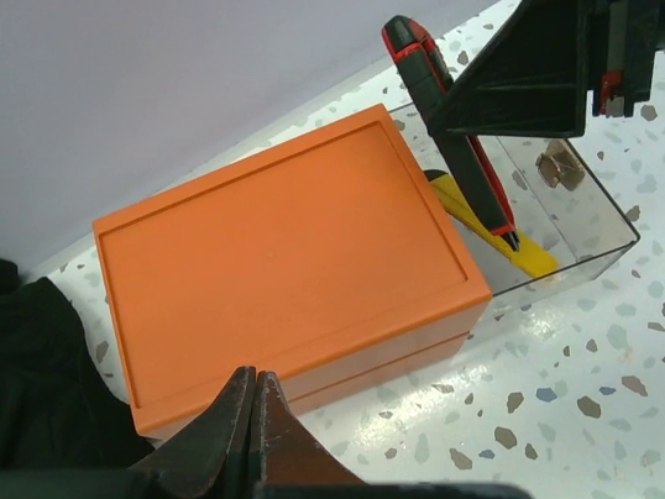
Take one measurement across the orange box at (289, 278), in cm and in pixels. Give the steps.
Actual size ≈ 22.8 cm
Edge pixels: (118, 347), (448, 215)
Apparent size = √((448 − 118)² + (347 − 215)²) = 355 px
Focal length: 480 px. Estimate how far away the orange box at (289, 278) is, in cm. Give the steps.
Depth = focal length × actual size ÷ apparent size = 480 × 22.8 ÷ 355 = 30.8 cm
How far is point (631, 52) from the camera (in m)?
0.197
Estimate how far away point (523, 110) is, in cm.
23.5
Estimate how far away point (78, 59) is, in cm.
39.1
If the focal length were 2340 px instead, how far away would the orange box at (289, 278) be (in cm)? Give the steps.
Depth = focal length × actual size ÷ apparent size = 2340 × 22.8 ÷ 355 = 150.3 cm
